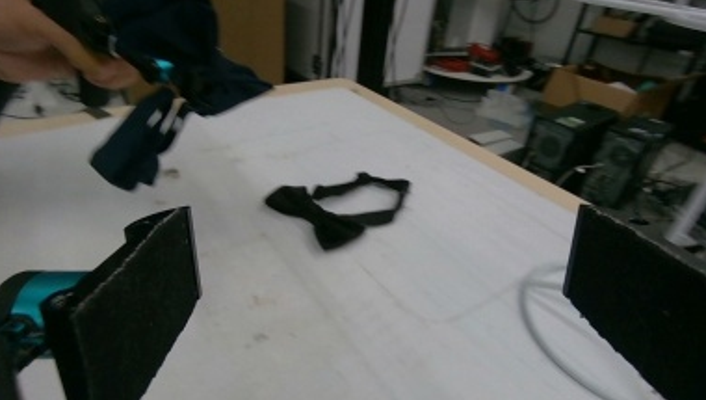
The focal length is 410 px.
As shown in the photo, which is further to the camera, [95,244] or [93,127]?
[93,127]

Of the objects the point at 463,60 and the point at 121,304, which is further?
the point at 463,60

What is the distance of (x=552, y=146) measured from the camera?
153.5cm

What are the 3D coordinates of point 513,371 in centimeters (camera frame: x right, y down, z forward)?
(10.3, 11.0, 26.0)

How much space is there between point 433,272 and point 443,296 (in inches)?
1.03

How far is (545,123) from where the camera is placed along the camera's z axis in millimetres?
1539

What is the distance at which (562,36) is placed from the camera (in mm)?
3078

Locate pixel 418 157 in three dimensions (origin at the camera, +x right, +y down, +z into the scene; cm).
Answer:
(8.1, -5.3, 50.6)

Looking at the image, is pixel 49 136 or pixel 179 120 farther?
pixel 49 136

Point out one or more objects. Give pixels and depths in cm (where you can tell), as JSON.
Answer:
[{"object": "white tabletop", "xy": [316, 337], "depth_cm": 26.6}, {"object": "black bow tie", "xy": [331, 214]}, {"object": "dark blue bow tie", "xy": [143, 142]}]

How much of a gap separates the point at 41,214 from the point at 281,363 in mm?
266

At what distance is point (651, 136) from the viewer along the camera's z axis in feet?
4.992

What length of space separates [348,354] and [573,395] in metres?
0.140

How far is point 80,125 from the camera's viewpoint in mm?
495

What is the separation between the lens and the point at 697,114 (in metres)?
2.382

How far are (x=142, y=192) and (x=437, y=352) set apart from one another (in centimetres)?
30.7

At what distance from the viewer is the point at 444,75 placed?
110.25 inches

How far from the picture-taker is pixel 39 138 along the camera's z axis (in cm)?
45.9
